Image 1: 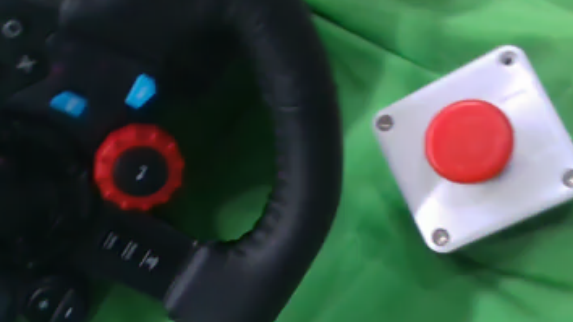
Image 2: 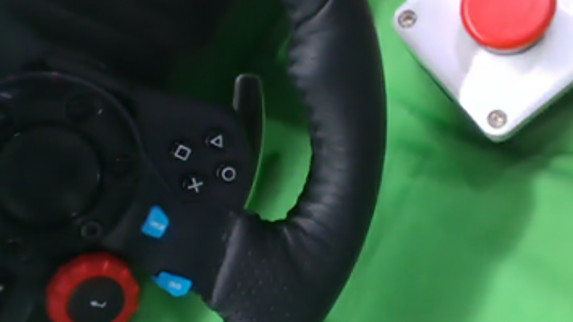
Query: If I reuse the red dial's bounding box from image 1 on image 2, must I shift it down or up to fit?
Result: down
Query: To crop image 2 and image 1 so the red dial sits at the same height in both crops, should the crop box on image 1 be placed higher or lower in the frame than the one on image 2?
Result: higher
